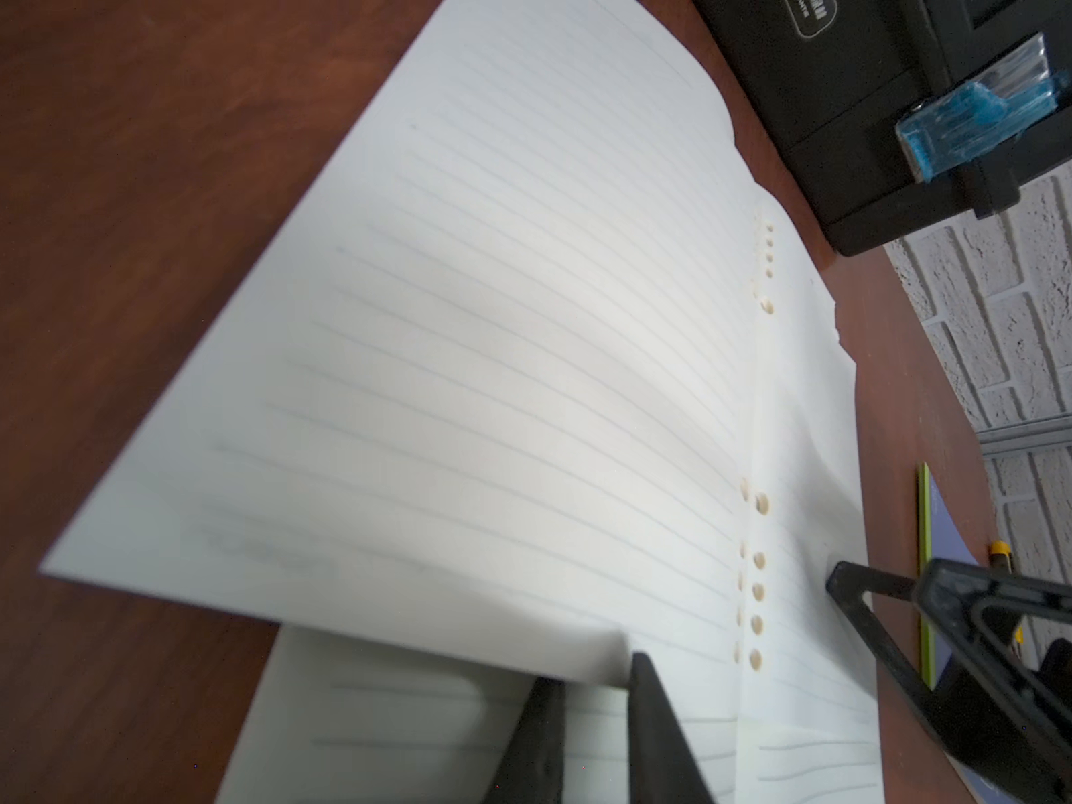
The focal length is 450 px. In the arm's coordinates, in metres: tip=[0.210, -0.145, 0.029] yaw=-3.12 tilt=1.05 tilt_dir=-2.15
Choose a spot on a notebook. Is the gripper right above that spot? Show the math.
Notebook: pixel (495, 439)
Spot straight below the gripper: (573, 663)
Gap right in the picture ≈ -0.024 m
Gap up in the picture ≈ 0.044 m
Picture right, in the arm's axes = (cos(yaw), sin(yaw)) = (cos(-3.12), sin(-3.12)) = (-1.000, -0.022)
Picture up, in the arm's axes = (-sin(yaw), cos(yaw)) = (0.022, -1.000)
Move = gap right · picture right + gap up · picture up = -0.024 · (-1.000, -0.022) + 0.044 · (0.022, -1.000) = (0.025, -0.043) m
Goal = tip + move = (0.210, -0.145) + (0.025, -0.043) = (0.235, -0.188) m
Length of the move = √(0.025² + (-0.043)²) = 0.050 m
Lined up (within 0.02 m)? 0.050 ≥ 0.02, so no
